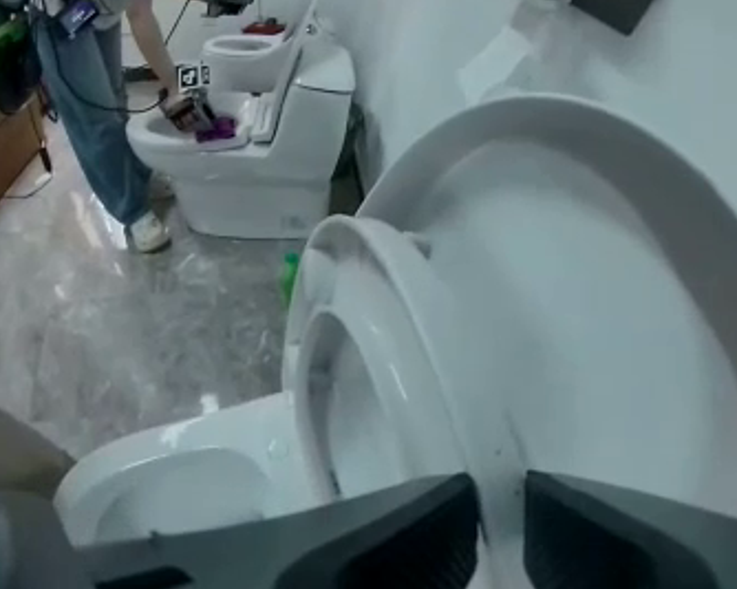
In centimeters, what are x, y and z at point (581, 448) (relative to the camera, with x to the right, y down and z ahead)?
(10.2, 8.0, 13.3)

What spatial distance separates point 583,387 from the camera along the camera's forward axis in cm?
13.3

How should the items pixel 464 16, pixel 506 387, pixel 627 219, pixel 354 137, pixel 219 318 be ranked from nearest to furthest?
pixel 627 219 → pixel 506 387 → pixel 464 16 → pixel 219 318 → pixel 354 137

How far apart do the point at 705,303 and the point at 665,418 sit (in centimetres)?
5.2

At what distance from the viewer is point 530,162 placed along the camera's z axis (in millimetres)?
156

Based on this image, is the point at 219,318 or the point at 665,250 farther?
the point at 219,318

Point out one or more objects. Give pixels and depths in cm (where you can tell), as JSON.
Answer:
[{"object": "toilet seat", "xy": [362, 327]}, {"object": "lid", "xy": [678, 301], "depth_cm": 8.9}]

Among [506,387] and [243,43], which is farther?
[243,43]

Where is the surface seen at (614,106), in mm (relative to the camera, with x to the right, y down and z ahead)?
(234, -204, 252)

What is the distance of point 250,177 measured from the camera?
1137mm

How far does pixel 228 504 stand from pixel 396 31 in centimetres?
137.5

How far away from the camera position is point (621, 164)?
0.335 feet

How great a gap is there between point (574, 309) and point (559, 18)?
0.375 metres

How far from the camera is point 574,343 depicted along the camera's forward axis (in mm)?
138

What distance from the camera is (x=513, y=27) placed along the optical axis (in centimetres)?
33.3

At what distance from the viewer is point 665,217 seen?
8.9 cm

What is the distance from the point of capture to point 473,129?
171mm

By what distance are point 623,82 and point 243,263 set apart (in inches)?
49.84
